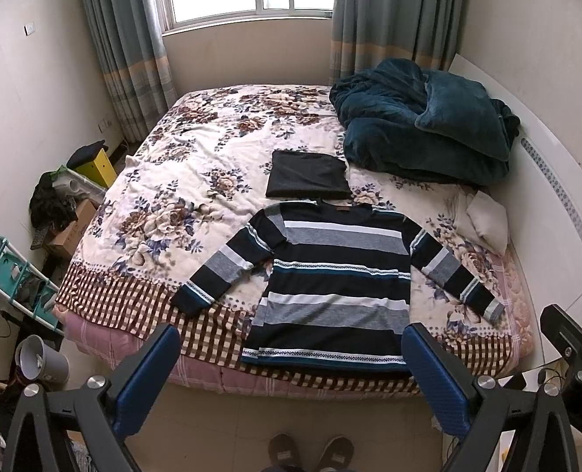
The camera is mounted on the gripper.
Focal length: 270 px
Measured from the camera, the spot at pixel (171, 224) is 88 cm away.
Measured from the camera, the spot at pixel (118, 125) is 203 cm away.
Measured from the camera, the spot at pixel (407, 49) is 144 cm away.
